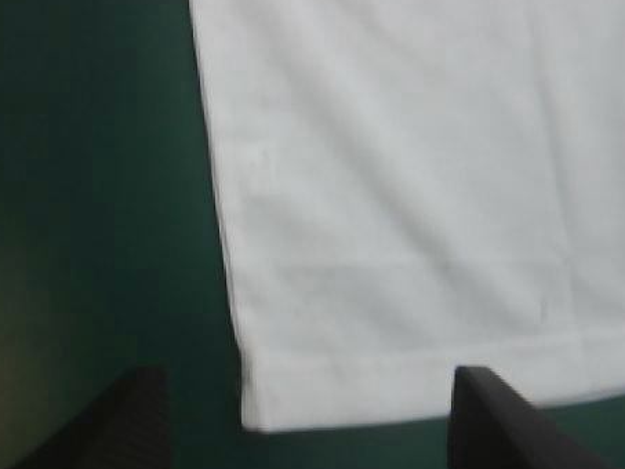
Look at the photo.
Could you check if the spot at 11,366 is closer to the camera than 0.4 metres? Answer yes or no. Yes.
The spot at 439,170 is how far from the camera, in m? 0.266 metres.
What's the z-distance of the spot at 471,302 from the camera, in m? 0.258 metres.
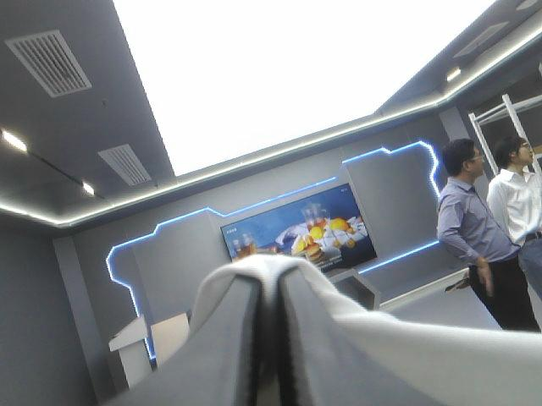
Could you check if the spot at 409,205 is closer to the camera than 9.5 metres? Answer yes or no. Yes.
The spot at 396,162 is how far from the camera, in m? 6.629 metres.
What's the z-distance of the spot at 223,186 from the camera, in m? 5.874 metres.
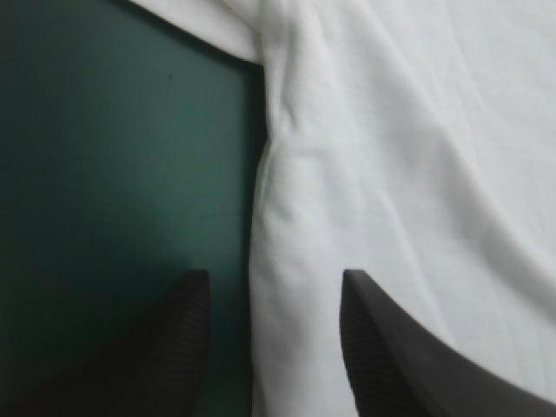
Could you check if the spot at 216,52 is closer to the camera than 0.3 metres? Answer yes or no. Yes.
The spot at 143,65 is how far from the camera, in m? 0.147 metres.
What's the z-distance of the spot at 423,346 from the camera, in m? 0.079 metres.
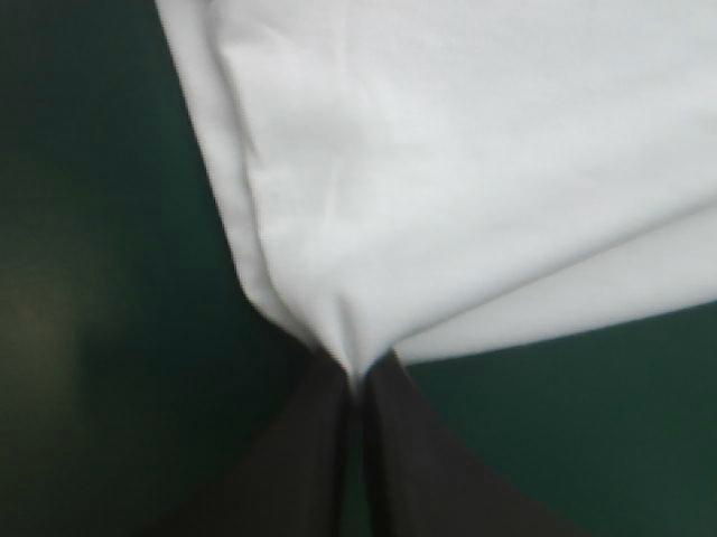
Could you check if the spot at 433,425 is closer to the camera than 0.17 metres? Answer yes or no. Yes.
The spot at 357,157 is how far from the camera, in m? 0.126 metres.
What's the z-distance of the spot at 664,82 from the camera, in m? 0.136 metres.
